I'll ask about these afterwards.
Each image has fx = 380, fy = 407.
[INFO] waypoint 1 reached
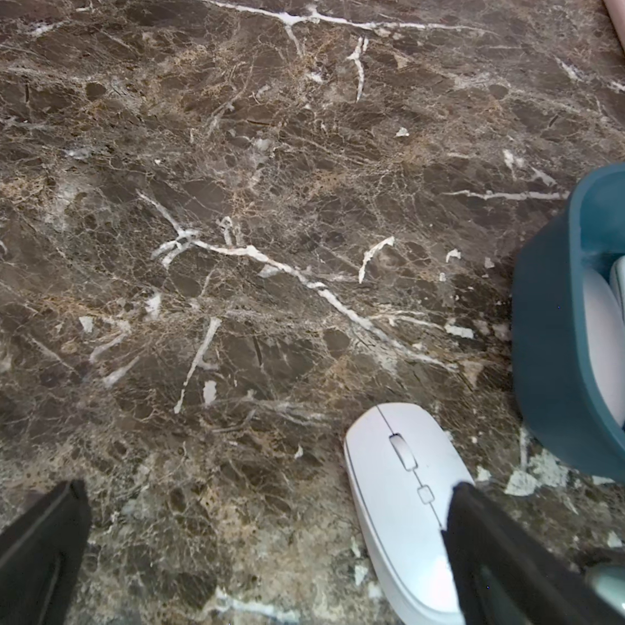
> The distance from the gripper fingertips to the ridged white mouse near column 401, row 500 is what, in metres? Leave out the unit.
0.111
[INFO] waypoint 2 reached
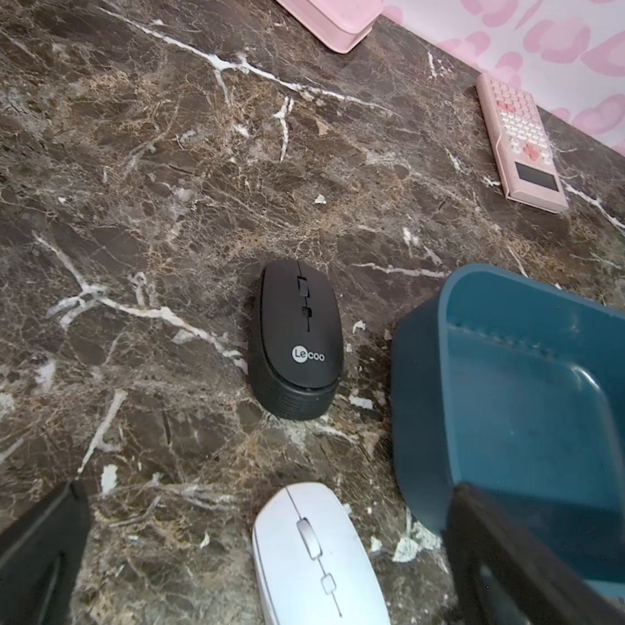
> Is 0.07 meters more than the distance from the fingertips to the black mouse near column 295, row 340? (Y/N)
N
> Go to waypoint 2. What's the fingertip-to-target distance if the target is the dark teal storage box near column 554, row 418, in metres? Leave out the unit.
0.313
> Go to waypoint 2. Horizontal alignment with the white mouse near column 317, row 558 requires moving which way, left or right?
right
